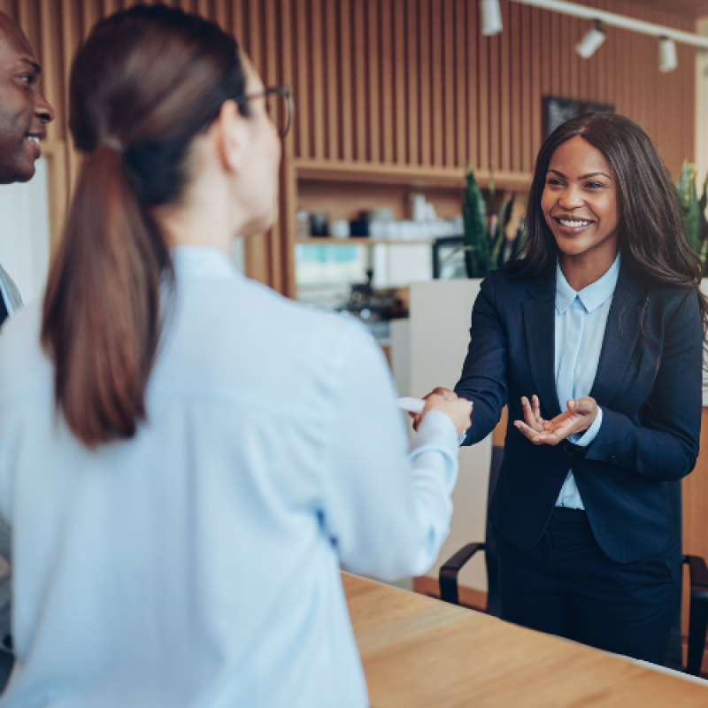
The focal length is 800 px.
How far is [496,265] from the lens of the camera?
3.34 meters

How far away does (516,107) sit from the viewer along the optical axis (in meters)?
7.05

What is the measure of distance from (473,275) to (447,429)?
251 cm

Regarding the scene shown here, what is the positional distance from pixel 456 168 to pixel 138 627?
20.5 feet

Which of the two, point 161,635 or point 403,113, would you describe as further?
point 403,113

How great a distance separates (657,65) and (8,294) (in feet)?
26.9

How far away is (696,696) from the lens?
106 centimetres

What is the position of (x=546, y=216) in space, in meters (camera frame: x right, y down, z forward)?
(0.41, -0.29, 1.70)

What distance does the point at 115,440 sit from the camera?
26.5 inches

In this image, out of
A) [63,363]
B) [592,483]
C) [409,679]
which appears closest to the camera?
[63,363]

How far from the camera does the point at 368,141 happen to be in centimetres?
610

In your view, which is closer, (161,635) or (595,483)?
(161,635)

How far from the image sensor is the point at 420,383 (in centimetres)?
351

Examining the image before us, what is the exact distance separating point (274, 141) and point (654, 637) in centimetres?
130

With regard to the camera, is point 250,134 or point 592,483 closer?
point 250,134

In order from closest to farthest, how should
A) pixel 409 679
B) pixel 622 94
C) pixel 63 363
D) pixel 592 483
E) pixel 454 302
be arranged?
1. pixel 63 363
2. pixel 409 679
3. pixel 592 483
4. pixel 454 302
5. pixel 622 94

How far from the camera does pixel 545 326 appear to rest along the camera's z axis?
1.69m

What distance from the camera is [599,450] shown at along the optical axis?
152 centimetres

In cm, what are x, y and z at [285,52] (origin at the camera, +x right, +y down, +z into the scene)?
(-48, -210, 560)

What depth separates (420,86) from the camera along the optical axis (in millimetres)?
6383

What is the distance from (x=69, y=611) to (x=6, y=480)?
14cm

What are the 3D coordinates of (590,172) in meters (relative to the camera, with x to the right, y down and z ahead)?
(0.48, -0.37, 1.62)

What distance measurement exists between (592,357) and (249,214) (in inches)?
41.5
